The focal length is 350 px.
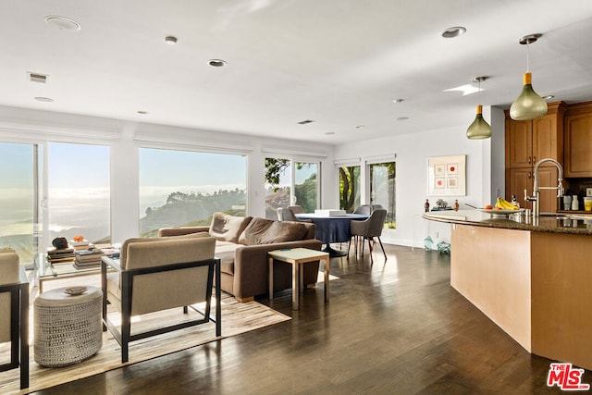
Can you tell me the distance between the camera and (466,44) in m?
3.09

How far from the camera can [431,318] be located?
323 centimetres

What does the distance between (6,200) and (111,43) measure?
3813mm

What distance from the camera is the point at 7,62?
11.5ft

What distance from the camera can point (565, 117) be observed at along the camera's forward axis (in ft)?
17.2

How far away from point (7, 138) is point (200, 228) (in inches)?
122

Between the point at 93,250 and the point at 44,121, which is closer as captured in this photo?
the point at 93,250

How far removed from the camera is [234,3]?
2438 mm

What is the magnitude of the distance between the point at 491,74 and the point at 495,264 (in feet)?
6.94

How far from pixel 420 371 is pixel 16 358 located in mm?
2441

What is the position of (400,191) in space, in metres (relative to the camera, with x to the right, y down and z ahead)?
(2.32, -0.14, 7.90)

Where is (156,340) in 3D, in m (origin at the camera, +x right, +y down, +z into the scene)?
(-1.09, 1.12, 2.77)

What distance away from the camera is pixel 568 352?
7.89ft

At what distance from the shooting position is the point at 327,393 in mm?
2041

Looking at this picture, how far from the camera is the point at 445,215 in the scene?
347cm

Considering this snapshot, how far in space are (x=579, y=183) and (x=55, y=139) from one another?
8.22 metres

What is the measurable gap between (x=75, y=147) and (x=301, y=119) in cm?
381

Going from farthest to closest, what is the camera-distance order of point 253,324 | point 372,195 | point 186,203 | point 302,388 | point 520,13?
point 372,195 → point 186,203 → point 253,324 → point 520,13 → point 302,388

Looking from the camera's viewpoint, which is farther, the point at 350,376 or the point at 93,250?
the point at 93,250

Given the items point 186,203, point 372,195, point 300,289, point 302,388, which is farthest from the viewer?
point 372,195

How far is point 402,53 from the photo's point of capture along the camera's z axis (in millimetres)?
3283

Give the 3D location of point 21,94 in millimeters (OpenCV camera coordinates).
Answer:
(-3583, -1342, 4633)

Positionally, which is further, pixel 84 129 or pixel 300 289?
pixel 84 129
